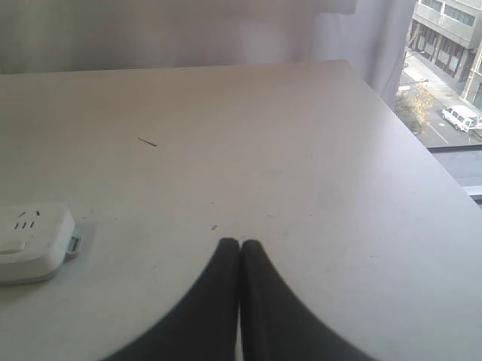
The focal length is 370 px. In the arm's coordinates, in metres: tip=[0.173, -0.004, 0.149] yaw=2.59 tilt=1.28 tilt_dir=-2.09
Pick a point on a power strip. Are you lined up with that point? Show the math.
Power strip: pixel (38, 241)
Going straight down, the gripper lands: below the picture
Error right in the picture ≈ -0.169 m
Error up in the picture ≈ 0.125 m
Picture right, in the arm's axes = (cos(yaw), sin(yaw)) = (cos(2.59), sin(2.59)) = (-0.852, 0.524)
Picture up, in the arm's axes = (-sin(yaw), cos(yaw)) = (-0.524, -0.852)
Move = error right × picture right + error up × picture up = -0.169 × (-0.852, 0.524) + 0.125 × (-0.524, -0.852) = (0.078, -0.195) m
Target = tip + move = (0.173, -0.004) + (0.078, -0.195) = (0.251, -0.199) m
Length of the move = √(0.078² + (-0.195)²) = 0.210 m
Lined up (within 0.02 m)? 0.210 ≥ 0.02, so no
